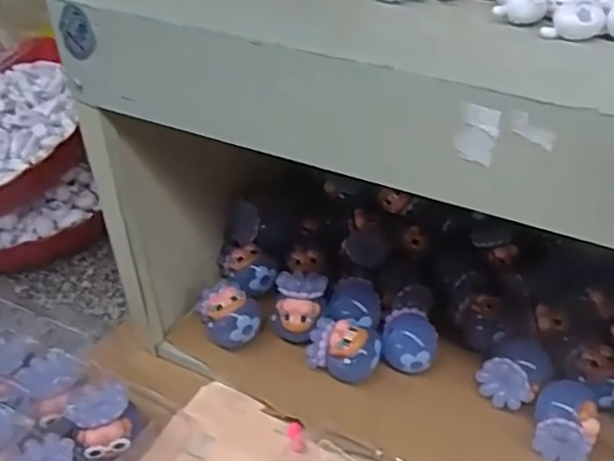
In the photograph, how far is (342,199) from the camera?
577mm

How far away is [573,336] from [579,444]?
0.092 metres

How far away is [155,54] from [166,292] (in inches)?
8.09

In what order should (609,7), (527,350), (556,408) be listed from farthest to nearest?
(527,350)
(556,408)
(609,7)

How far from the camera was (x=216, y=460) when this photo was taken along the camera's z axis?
17.20 inches

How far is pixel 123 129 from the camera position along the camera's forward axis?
397 millimetres

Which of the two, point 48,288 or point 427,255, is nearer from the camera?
point 427,255

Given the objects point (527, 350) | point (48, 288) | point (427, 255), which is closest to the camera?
point (527, 350)

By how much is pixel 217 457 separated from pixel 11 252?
0.896 ft

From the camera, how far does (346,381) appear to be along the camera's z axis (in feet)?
1.507

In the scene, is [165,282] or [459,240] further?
[459,240]

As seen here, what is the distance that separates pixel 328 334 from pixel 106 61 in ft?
0.762

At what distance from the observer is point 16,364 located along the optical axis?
463mm

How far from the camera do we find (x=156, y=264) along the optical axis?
476 mm

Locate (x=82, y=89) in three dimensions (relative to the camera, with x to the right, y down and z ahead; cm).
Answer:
(-12.6, -7.9, 37.3)

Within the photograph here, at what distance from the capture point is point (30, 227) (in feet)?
1.906

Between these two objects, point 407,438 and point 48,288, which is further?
point 48,288

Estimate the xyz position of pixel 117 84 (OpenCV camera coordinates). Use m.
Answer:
(-0.103, -0.080, 0.363)

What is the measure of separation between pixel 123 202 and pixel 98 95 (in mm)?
80

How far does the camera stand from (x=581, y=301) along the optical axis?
1.571 feet

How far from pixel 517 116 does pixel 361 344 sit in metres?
0.240

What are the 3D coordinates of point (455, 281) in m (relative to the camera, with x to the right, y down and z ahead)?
(0.119, 0.041, 0.511)

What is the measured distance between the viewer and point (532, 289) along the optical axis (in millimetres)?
494
